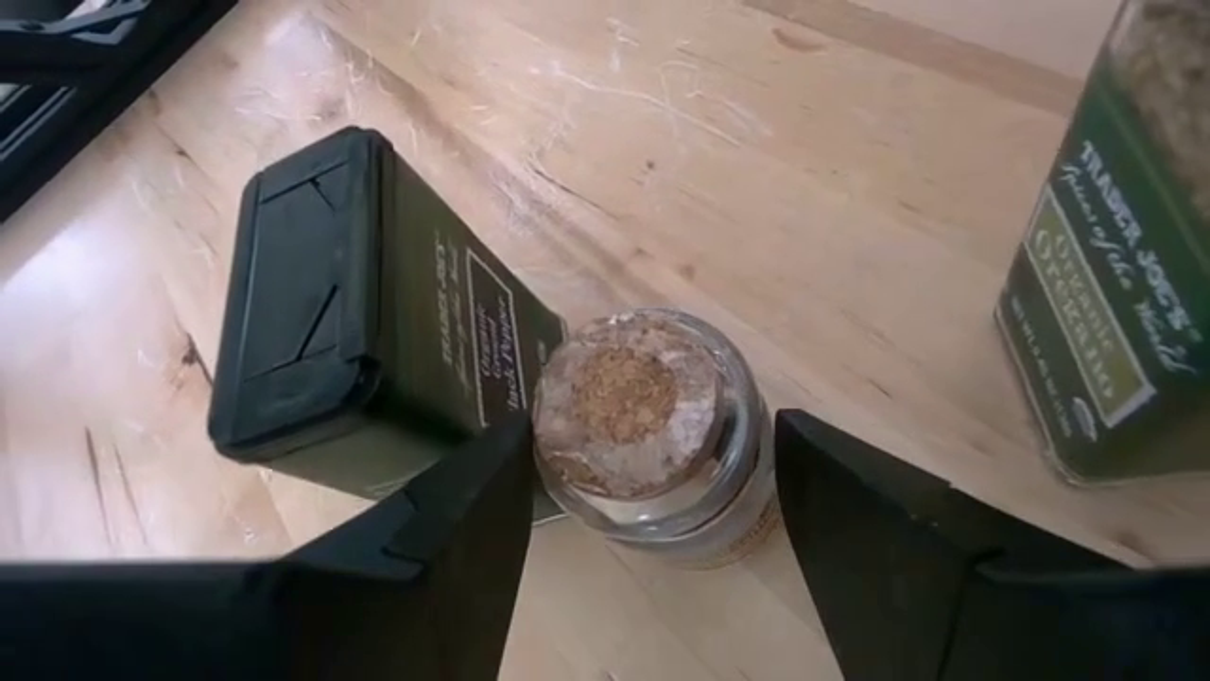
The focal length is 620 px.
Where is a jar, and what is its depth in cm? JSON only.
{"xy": [653, 428], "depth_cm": 9.3}
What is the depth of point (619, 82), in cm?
21.0
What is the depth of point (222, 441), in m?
0.090
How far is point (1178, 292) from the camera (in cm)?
7.0
